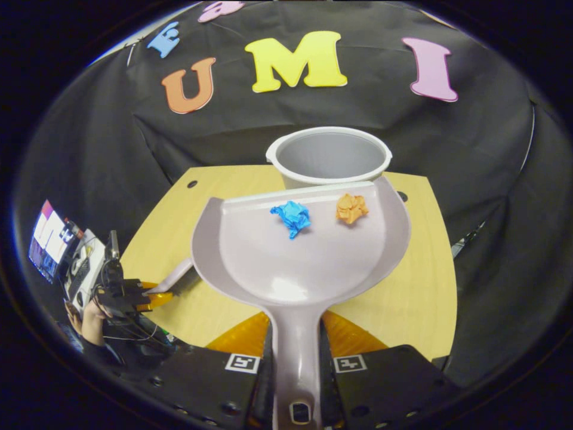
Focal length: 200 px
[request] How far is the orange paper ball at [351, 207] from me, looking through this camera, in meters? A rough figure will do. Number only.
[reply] 0.18
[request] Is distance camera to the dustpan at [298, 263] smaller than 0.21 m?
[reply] yep
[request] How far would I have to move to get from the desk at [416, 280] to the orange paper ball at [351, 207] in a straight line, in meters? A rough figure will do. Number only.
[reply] 0.34
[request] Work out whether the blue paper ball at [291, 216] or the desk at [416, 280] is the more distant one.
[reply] desk
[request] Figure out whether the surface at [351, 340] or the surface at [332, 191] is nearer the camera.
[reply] surface at [351, 340]
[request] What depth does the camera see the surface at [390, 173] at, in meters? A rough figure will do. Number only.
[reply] 0.63
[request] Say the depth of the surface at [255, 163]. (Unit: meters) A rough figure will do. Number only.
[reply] 0.83
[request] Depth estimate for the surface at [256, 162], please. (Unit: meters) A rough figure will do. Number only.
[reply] 0.83
